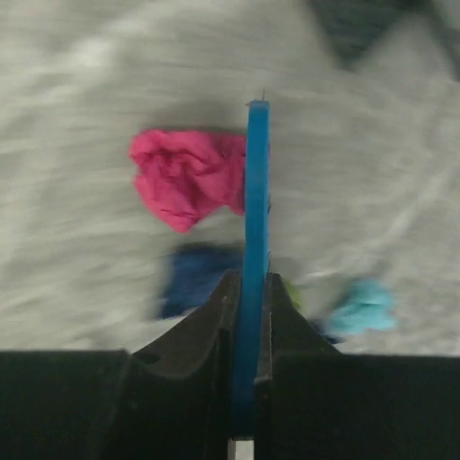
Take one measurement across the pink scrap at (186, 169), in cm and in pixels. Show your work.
True size ≈ 5.1 cm
Edges: (185, 231), (187, 130)
Size in the image = √((187 − 185)² + (231 − 130)²) = 101 px
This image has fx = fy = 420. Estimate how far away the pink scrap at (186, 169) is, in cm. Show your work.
Depth = focal length × true size / size in the image = 420 × 5.1 / 101 = 21.2 cm
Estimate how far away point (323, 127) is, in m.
0.25
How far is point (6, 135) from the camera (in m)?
0.19
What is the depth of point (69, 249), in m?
0.22
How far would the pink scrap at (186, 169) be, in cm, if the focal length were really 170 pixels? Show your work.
Depth = focal length × true size / size in the image = 170 × 5.1 / 101 = 8.6 cm
